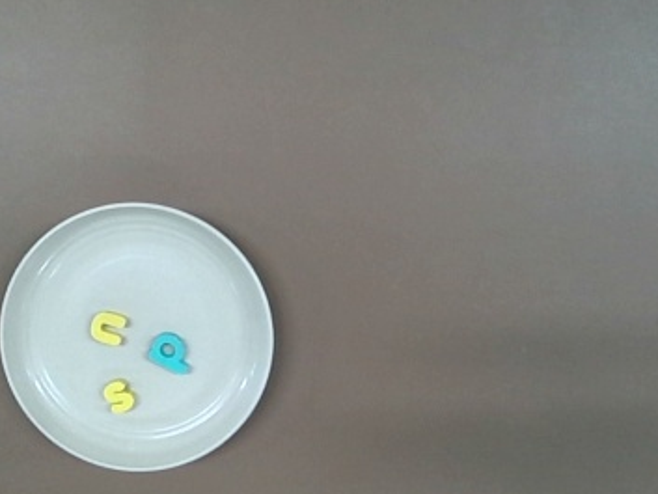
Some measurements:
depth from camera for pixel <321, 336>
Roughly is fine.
54 cm
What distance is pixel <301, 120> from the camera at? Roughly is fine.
53 cm
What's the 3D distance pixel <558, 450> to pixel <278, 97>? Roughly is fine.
34 cm
